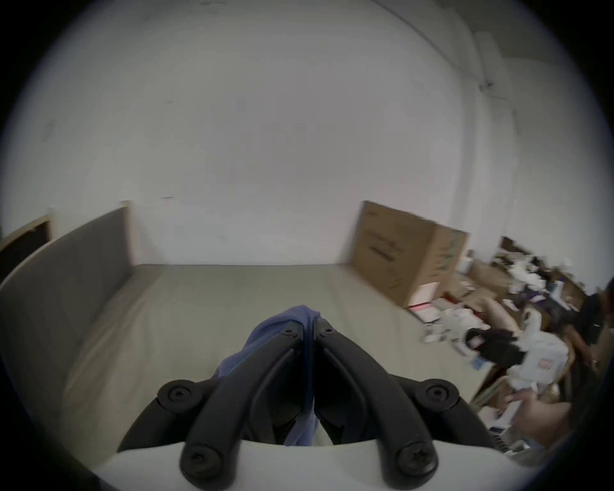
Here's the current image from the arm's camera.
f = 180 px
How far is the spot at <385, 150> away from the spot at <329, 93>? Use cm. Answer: Straight line: 58.8 centimeters.
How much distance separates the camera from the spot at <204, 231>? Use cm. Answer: Around 93.5 centimeters.
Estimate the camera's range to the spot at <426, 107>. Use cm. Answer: It's roughly 111.6 centimeters from the lens.
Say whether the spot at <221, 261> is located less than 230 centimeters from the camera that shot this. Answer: Yes.
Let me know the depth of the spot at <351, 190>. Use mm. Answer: Roughly 1193 millimeters from the viewpoint.
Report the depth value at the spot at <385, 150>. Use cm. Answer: It's roughly 116.8 centimeters from the lens.
